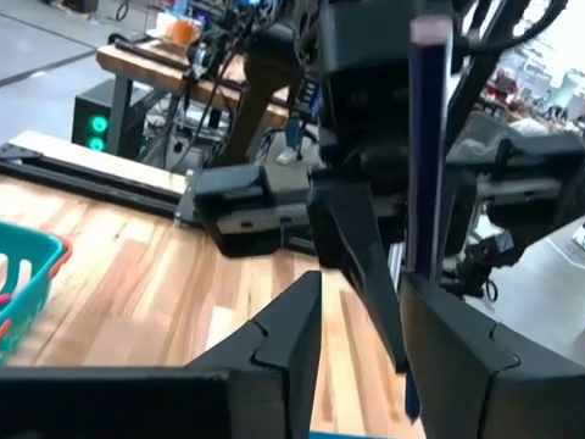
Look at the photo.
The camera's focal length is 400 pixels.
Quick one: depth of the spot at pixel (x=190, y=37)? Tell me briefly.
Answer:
Measured from the camera, the spot at pixel (x=190, y=37) is 1.963 meters away.
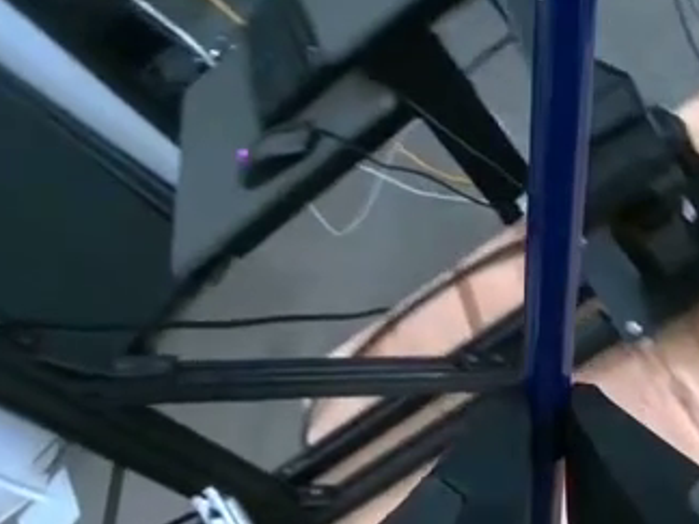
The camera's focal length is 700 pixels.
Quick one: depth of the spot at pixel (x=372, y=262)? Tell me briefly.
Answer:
Measured from the camera, the spot at pixel (x=372, y=262) is 2.396 meters away.
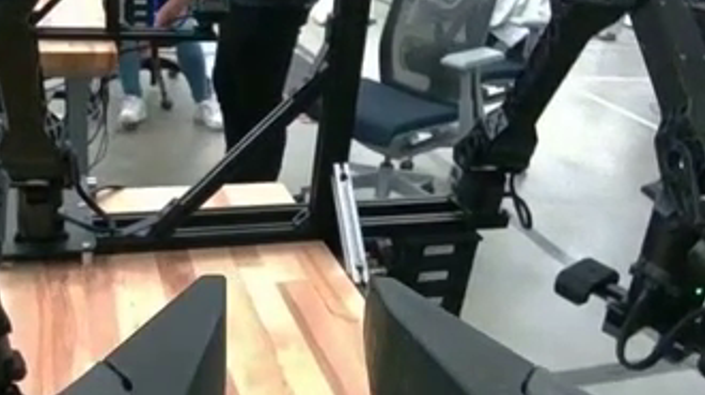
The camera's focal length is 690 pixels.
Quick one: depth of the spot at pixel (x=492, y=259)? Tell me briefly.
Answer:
Measured from the camera, the spot at pixel (x=492, y=259) is 2.731 meters away.
